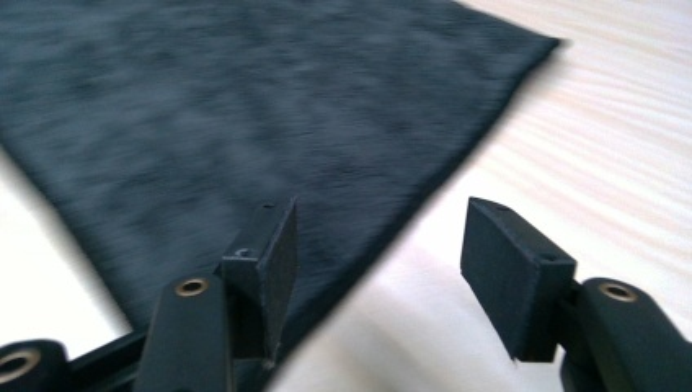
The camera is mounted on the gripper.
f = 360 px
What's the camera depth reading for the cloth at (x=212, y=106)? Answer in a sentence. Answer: The cloth at (x=212, y=106) sits about 21.0 cm away.
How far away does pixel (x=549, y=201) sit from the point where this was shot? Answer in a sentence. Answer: It's roughly 17.0 cm from the lens.
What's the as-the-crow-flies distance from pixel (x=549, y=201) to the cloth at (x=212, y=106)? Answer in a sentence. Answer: That's roughly 18.9 cm.
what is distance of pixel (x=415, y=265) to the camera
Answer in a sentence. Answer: It's roughly 15.1 cm from the lens.
